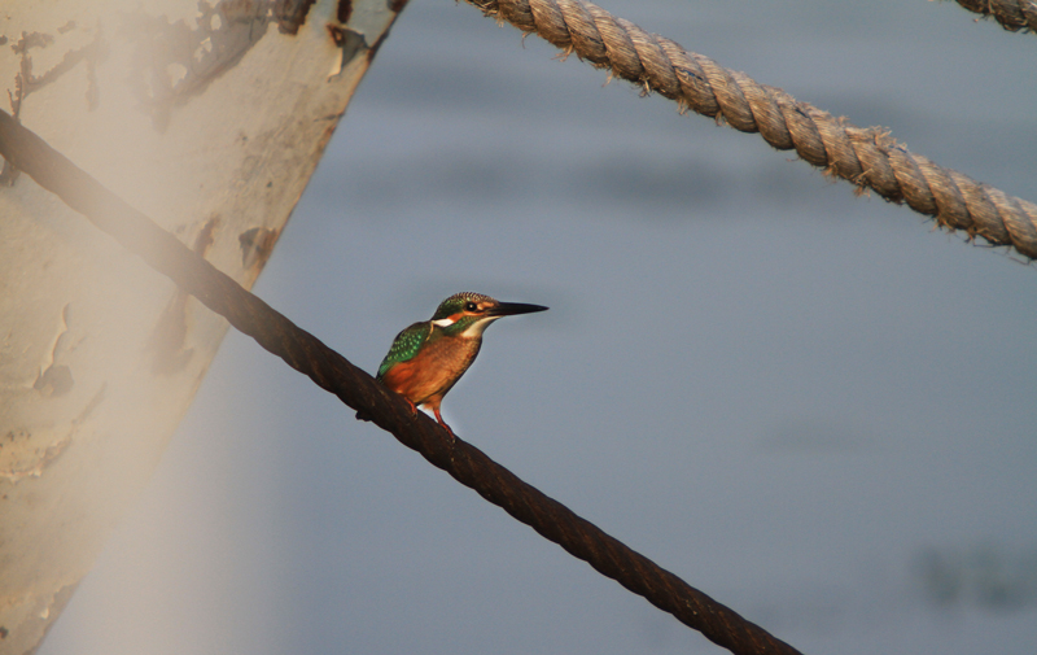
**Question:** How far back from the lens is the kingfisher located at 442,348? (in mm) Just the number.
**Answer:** 686

